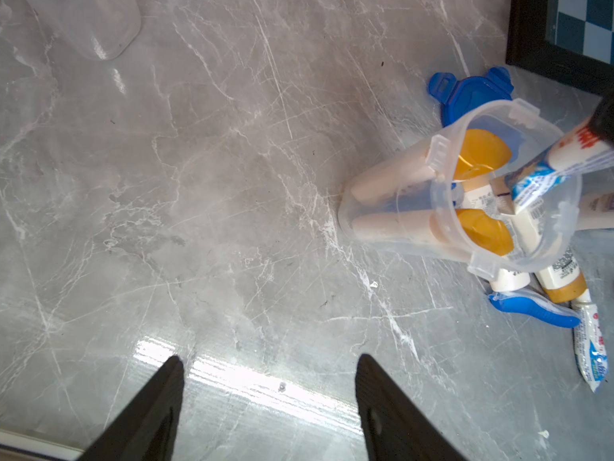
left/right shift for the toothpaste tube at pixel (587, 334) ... Right: 13.4 inches.
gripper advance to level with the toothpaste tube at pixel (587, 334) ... 5.5 inches.
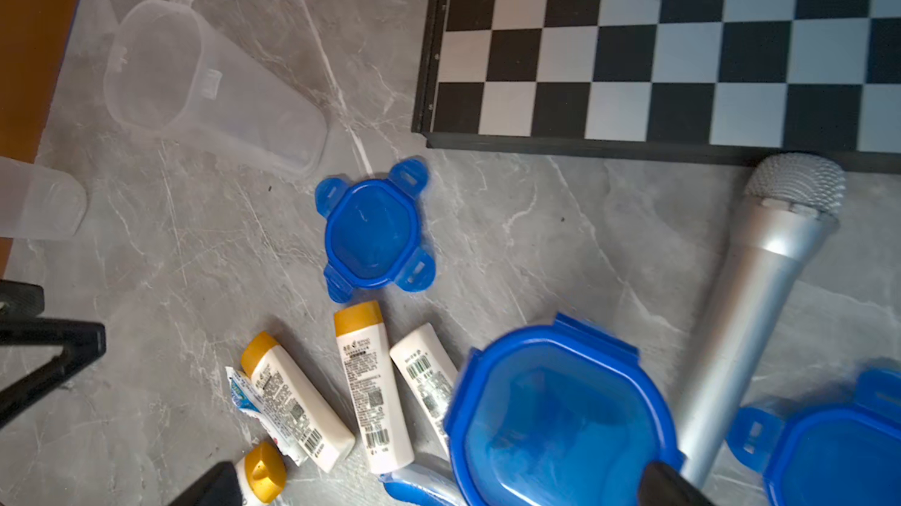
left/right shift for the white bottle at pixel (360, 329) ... Left: 2.5 inches.
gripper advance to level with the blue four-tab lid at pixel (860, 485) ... 3.6 inches.
